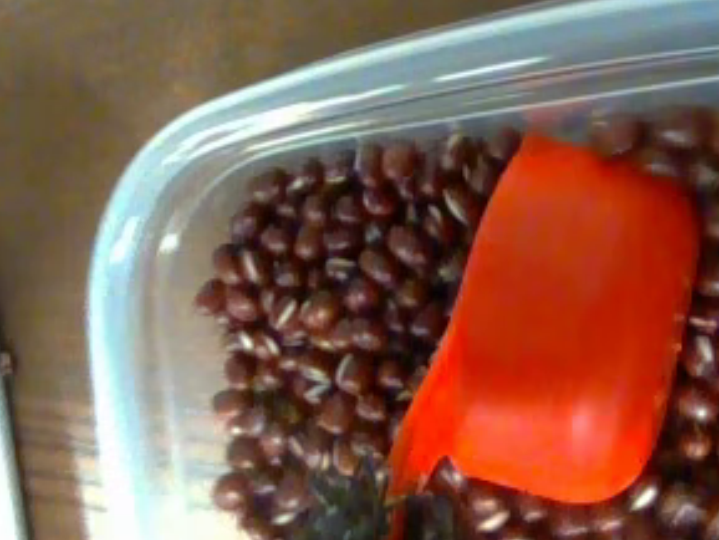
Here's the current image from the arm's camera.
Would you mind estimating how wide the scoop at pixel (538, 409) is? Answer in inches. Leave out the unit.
1.2

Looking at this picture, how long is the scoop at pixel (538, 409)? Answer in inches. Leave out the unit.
1.8

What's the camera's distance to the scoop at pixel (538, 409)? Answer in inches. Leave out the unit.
4.1

